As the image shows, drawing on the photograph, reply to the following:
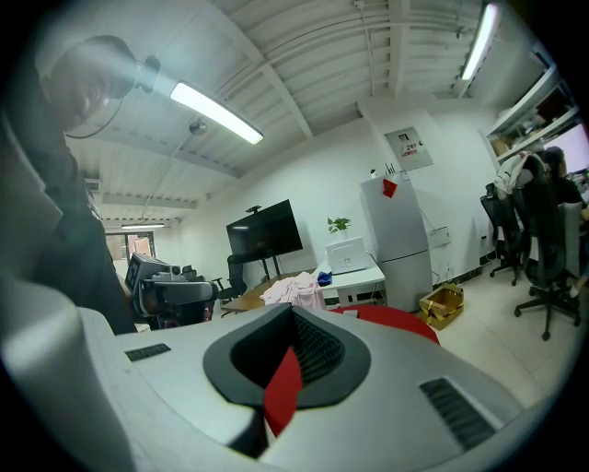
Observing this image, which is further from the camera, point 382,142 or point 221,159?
point 221,159

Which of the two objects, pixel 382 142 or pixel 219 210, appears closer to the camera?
pixel 382 142

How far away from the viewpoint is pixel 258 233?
2.05 meters

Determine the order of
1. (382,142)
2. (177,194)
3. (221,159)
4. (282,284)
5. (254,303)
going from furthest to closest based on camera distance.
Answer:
(177,194)
(221,159)
(382,142)
(282,284)
(254,303)

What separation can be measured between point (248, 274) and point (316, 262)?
135.8 cm

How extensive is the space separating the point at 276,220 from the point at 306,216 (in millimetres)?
505

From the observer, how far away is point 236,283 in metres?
2.40

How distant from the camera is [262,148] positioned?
2301 millimetres

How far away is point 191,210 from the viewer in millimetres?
3531

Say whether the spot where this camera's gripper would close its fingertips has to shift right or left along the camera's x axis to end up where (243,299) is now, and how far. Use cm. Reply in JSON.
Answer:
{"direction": "left", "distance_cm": 43.7}

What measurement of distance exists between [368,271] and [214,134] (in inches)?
100.25

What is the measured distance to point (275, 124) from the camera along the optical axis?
1803 mm

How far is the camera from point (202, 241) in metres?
3.30

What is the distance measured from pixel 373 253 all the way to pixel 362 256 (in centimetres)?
93.9

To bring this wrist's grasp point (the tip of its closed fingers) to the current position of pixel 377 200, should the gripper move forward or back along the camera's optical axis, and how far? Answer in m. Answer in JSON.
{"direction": "forward", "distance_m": 1.128}

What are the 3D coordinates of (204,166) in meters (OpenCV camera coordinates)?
(-1.492, -1.164, 2.035)

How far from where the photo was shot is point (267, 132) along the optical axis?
1.92 metres

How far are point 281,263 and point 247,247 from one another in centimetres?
62.3

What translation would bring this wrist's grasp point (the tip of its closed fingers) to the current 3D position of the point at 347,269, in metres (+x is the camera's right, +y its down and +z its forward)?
(0.447, 0.227, 0.930)

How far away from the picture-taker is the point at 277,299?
3.039ft

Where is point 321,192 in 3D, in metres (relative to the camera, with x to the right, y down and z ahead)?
(0.454, -0.632, 2.028)

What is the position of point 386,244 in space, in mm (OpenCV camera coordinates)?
(939, 106, 1228)

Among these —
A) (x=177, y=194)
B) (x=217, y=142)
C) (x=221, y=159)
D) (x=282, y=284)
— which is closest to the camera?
(x=282, y=284)

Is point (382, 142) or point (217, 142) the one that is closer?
point (382, 142)

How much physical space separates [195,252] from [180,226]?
1317 mm

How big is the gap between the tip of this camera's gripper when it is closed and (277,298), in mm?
933

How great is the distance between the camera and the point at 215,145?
187.0 centimetres
